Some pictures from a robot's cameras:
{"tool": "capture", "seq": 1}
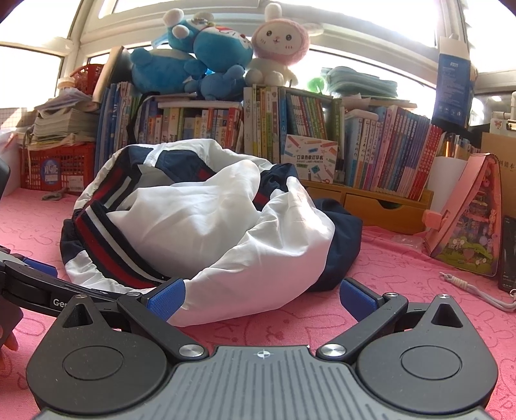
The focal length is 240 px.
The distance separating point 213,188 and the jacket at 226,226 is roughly 6.2 cm.
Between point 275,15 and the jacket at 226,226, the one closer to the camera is the jacket at 226,226.
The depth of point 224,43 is 43.1 cm.
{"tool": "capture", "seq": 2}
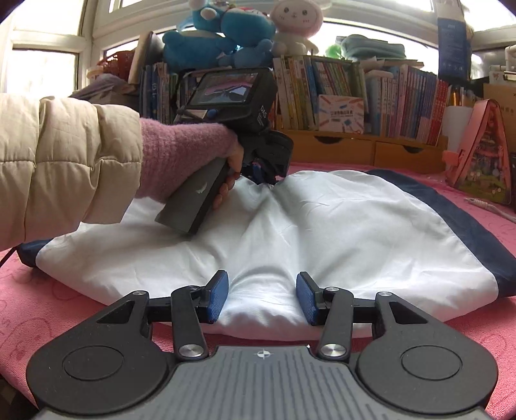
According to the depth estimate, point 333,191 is 22.8 cm from the camera.
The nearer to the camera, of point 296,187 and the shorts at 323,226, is the shorts at 323,226.
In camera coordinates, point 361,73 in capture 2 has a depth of 52.5 cm.
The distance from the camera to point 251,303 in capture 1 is 18.2 cm.
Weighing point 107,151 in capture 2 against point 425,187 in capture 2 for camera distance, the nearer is point 107,151 in capture 2.
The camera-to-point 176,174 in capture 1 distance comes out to 27.8 cm.
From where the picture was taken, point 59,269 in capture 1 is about 20.7 cm away.
